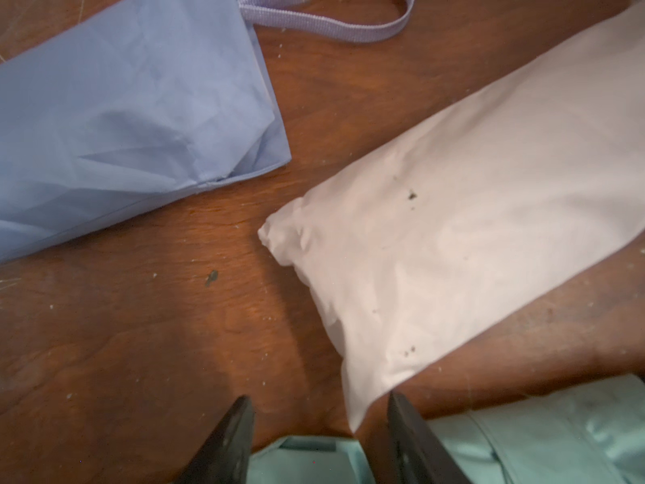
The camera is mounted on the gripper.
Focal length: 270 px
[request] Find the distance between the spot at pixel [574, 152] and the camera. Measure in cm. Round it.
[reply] Approx. 9 centimeters.
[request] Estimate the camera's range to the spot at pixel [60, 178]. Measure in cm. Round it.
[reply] Approx. 11 centimeters.
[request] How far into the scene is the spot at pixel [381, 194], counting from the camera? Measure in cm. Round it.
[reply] Approx. 10 centimeters.
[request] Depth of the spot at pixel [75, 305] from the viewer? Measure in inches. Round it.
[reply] Approx. 5 inches.
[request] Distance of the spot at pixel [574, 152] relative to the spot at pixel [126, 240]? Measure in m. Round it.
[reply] Approx. 0.19 meters.
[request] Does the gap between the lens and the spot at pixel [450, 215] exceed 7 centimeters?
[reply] Yes.
